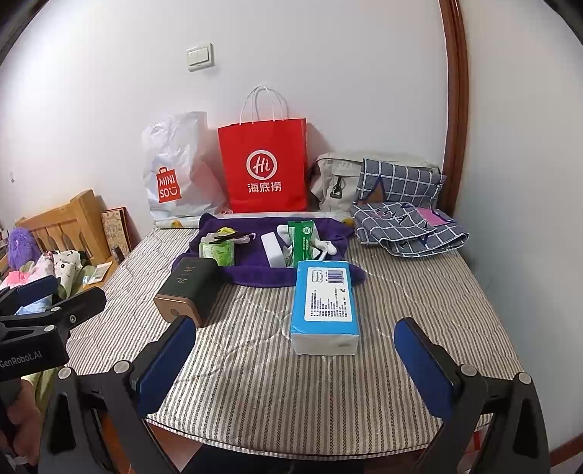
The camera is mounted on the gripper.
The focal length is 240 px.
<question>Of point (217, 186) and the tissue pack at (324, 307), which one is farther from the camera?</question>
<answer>point (217, 186)</answer>
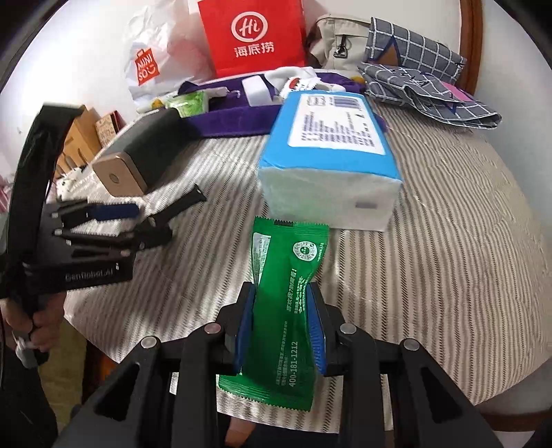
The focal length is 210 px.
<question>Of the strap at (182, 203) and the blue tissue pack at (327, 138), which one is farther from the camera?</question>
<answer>the strap</answer>
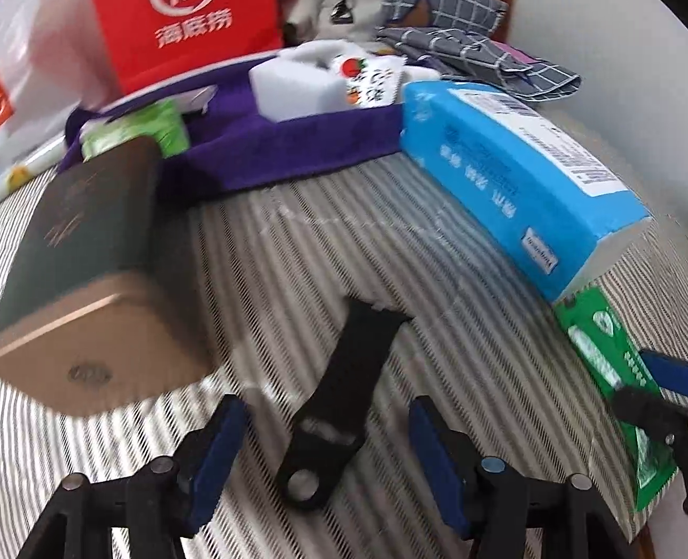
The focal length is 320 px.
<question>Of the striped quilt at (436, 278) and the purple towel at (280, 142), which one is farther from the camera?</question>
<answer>the purple towel</answer>
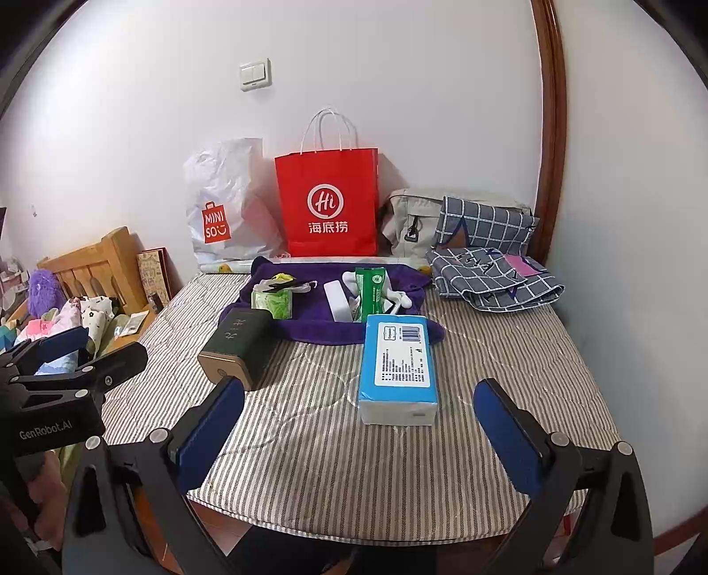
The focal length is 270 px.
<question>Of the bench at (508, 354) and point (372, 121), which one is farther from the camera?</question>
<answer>point (372, 121)</answer>
